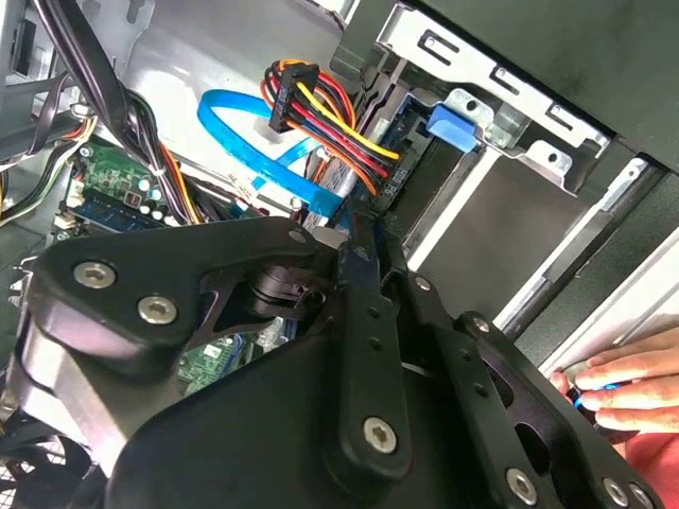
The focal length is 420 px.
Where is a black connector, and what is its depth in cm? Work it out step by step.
Location: (295, 73)
Endpoints: (281, 132), (304, 64)
Apparent span = √((304 - 281)² + (132 - 64)²) = 72 px
Physical span ≈ 2.5 cm
Distance from the camera = focal length × physical span / apparent span = 420 × 2.5 / 72 = 14.6 cm
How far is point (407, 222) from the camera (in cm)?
16.4
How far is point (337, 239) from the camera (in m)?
0.126
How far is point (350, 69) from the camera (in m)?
0.122
